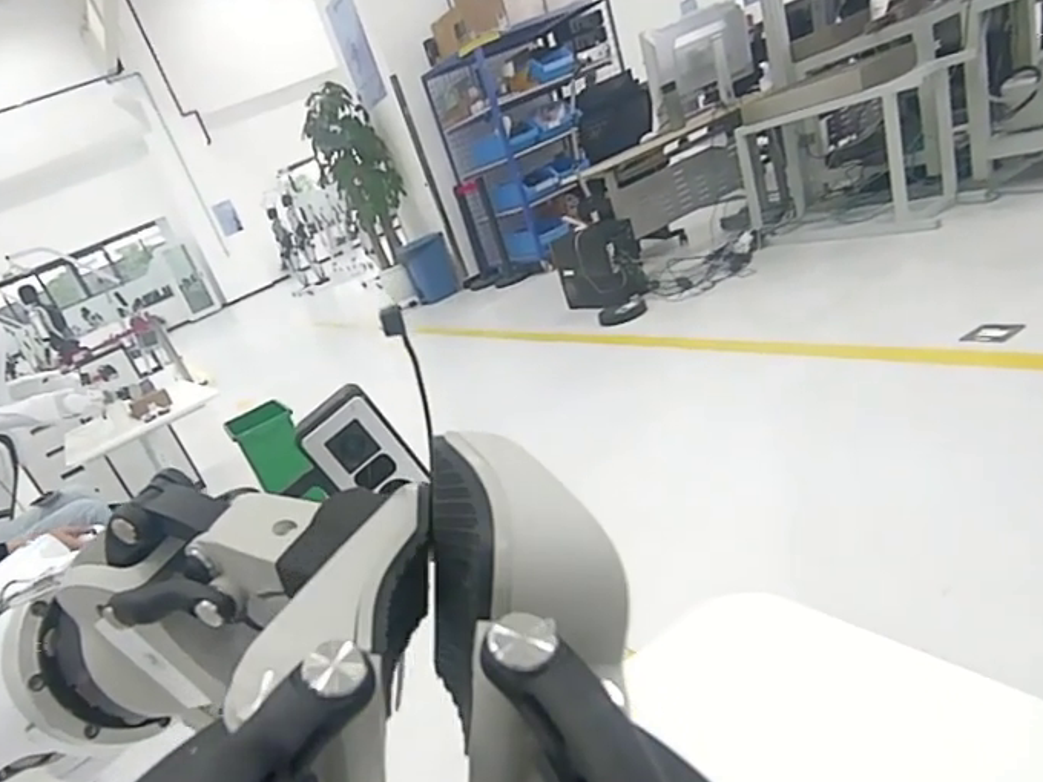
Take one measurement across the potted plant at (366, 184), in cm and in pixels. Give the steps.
Physical size ≈ 127.1 cm
Edges: (314, 94), (399, 240)
Apparent size = sqrt((399 - 314)^2 + (240 - 94)^2) = 169 px
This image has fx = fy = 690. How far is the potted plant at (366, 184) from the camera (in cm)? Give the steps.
Distance = focal length * physical size / apparent size = 690 * 127.1 / 169 = 518.9 cm
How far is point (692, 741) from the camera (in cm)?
45.2
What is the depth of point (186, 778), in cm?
7.4
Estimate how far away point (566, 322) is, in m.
3.854
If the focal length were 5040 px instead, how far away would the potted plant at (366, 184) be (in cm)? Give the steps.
Distance = focal length * physical size / apparent size = 5040 * 127.1 / 169 = 3790.4 cm
